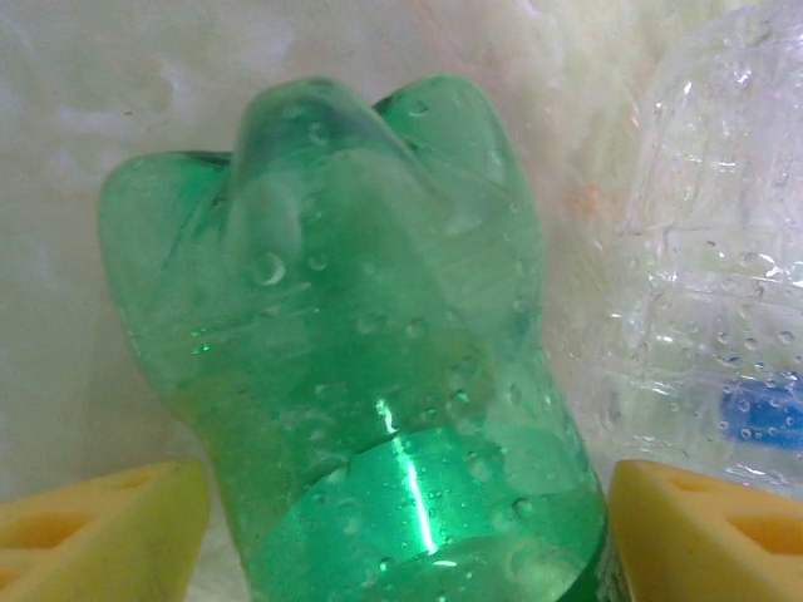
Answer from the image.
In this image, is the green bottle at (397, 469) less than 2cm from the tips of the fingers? No.
